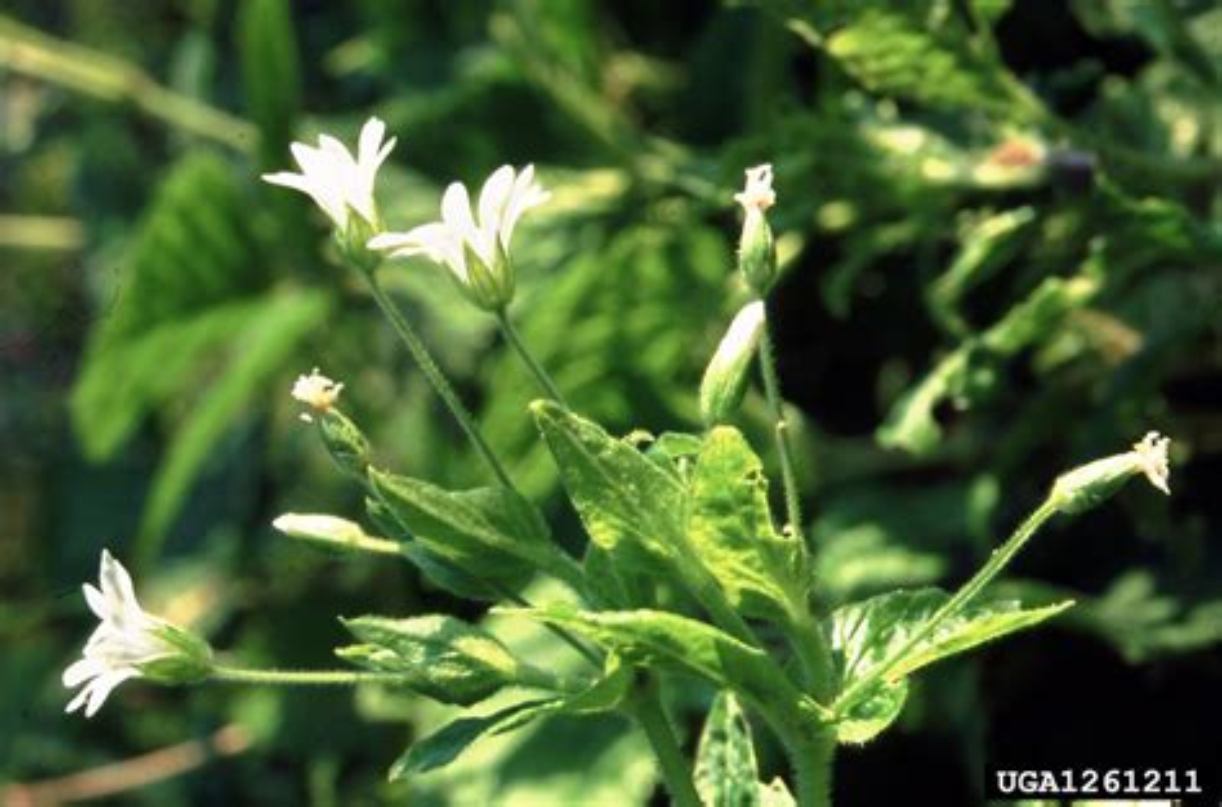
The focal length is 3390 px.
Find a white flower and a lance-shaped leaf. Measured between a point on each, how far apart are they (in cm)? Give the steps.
White flower: at (473, 233), depth: about 31.8 cm
Lance-shaped leaf: at (674, 645), depth: about 29.4 cm
Difference across the image: about 4.1 cm
Depth difference = 31.8 - 29.4 = 2.4 cm
Straight-line distance = sqrt(difference across the image^2 + depth difference^2) = sqrt(4.1^2 + 2.4^2) = 4.8 cm
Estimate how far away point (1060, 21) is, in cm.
46.9
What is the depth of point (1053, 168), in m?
0.406
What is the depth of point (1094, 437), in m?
0.428
